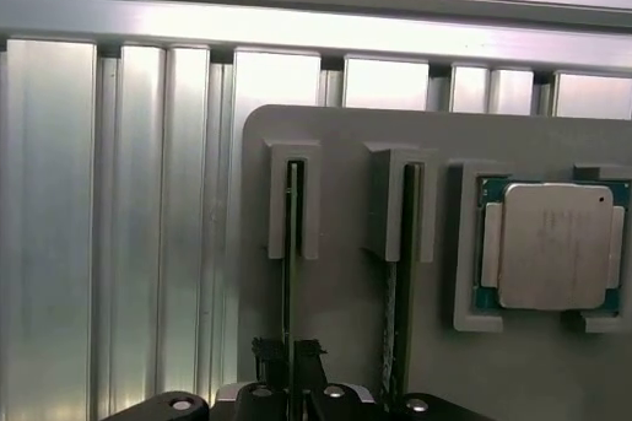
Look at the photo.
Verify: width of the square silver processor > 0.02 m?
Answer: yes
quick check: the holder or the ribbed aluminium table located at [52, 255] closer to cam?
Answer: The holder is nearer.
